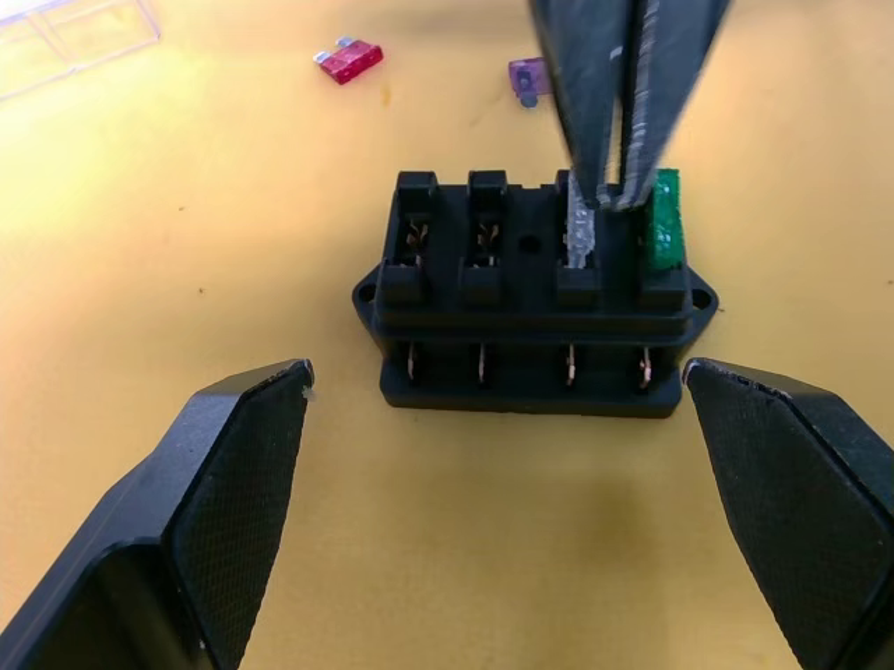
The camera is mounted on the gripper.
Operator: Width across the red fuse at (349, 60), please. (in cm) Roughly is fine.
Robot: ~2 centimeters
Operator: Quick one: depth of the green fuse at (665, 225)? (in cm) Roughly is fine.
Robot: ~10 centimeters
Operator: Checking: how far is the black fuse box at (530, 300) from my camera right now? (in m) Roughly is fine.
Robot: ~0.10 meters
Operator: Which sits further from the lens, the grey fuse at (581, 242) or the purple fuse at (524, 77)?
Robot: the purple fuse
